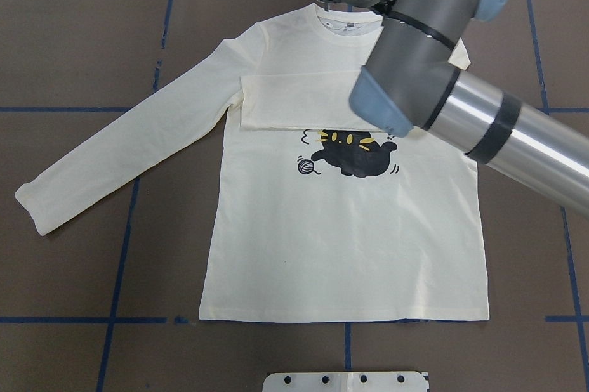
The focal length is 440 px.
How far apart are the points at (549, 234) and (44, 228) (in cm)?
91.3
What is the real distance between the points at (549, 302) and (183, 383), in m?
0.63
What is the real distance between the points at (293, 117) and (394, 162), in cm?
22.1
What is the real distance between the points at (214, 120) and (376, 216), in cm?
37.2
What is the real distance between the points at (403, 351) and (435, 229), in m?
0.21
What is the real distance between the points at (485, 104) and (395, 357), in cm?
49.1
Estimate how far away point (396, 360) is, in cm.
73.5
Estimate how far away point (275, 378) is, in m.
0.71
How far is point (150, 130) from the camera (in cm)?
87.4
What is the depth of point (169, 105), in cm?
89.6
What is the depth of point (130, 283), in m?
0.77
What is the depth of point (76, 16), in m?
0.98
